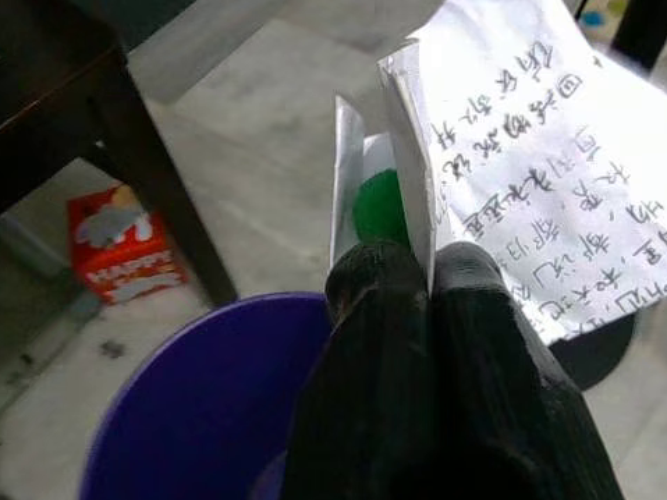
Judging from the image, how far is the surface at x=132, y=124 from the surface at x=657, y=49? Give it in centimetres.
42 cm.
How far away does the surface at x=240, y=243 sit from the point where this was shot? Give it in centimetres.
82 cm.
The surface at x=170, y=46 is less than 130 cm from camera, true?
Yes.
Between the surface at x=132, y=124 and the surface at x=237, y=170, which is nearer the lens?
The surface at x=132, y=124.
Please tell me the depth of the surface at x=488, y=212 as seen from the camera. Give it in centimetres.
11 cm.
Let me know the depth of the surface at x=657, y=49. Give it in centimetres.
40 cm.
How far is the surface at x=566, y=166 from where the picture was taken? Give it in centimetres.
11 cm.
